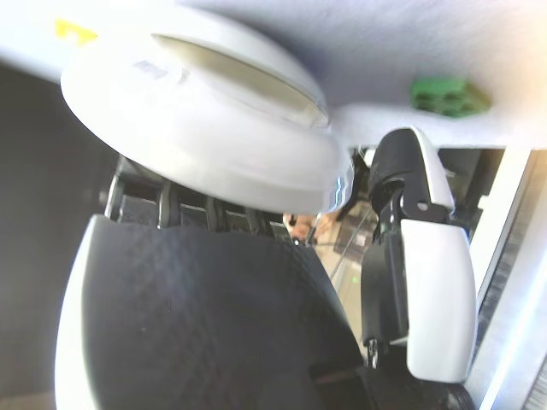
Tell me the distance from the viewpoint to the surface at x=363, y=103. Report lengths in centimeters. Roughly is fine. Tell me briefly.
Maybe 27cm.
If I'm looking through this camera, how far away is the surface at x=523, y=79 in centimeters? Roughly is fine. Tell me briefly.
Close to 16cm.
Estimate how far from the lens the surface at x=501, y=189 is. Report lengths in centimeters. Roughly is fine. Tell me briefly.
Approximately 48cm.
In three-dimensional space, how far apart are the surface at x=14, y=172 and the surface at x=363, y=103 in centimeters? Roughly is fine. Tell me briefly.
roughly 91cm
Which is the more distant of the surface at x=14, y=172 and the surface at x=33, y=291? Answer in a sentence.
The surface at x=33, y=291 is further away.
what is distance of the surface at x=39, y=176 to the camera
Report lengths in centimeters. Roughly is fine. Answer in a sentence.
The surface at x=39, y=176 sits about 78cm away.
